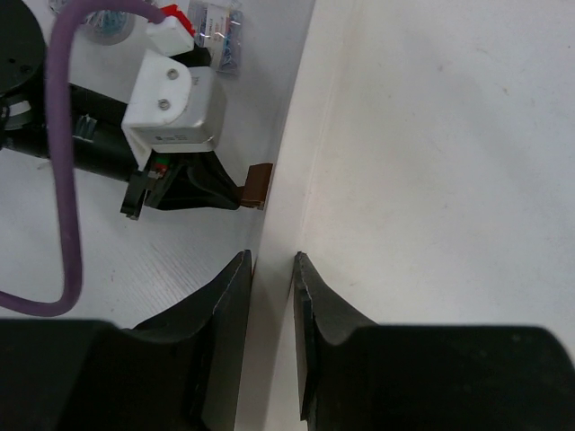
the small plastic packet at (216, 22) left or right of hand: left
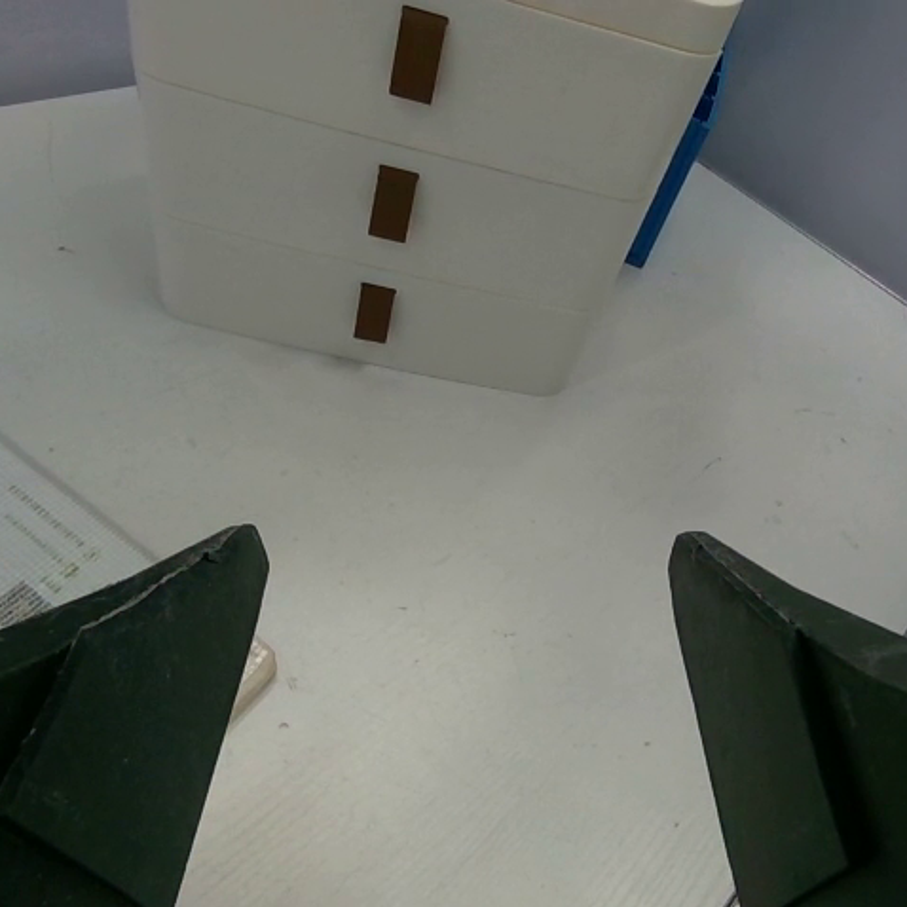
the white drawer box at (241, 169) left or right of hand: left
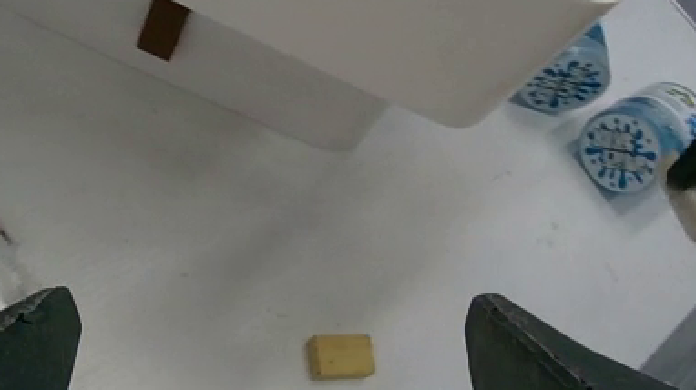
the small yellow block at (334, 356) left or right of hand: right
